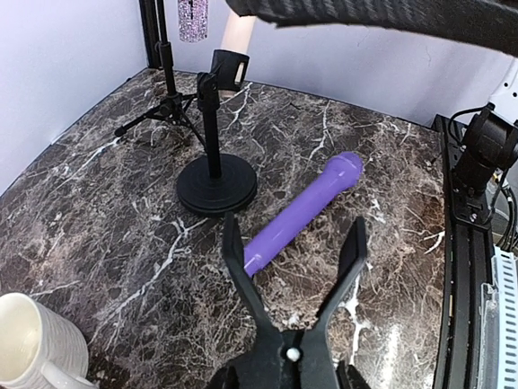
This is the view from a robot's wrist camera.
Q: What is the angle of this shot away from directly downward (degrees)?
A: 43°
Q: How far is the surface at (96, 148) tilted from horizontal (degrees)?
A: 0°
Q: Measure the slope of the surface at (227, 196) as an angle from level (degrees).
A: 5°
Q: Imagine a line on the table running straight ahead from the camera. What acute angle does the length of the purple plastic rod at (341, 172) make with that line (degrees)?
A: 46°
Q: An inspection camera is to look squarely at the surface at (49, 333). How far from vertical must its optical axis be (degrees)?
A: 85°
